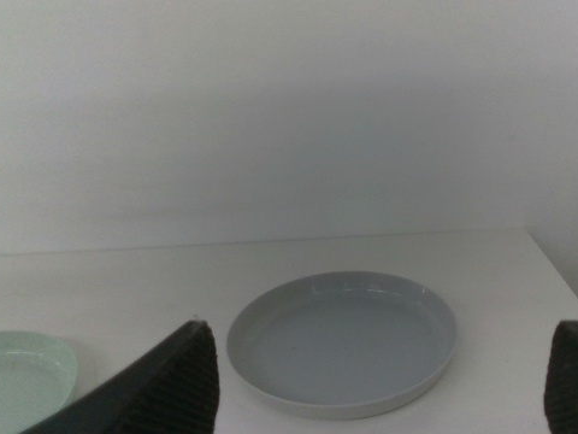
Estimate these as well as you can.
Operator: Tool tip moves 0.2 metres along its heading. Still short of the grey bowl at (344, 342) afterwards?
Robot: yes
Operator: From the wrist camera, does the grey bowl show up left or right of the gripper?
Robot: left
